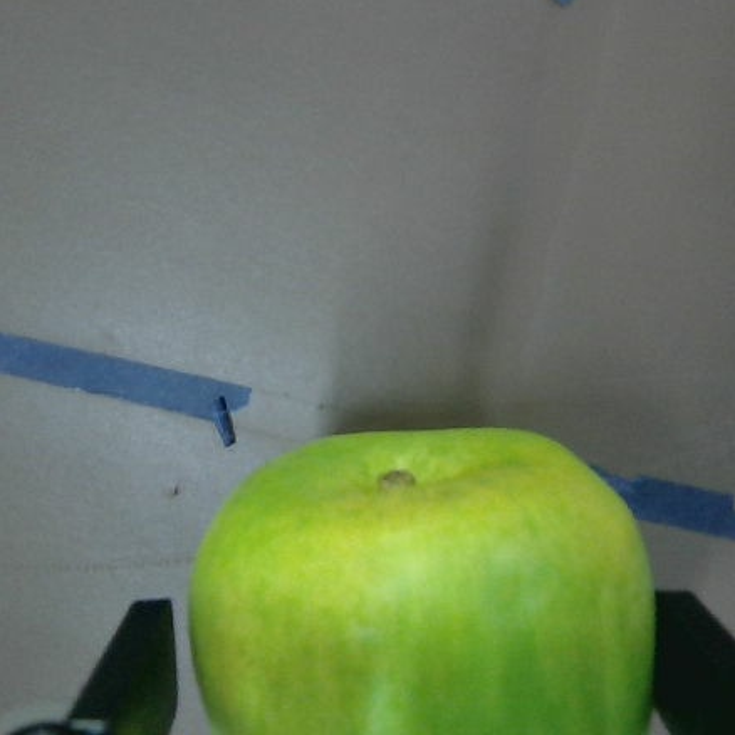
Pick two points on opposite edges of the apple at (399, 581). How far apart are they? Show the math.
True span ≈ 8.4 cm
Edges: (192, 581), (650, 581)
Span in pixels = 650 − 192 = 458 px
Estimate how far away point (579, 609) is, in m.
0.128
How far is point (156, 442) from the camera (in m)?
0.186
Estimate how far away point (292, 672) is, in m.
0.125
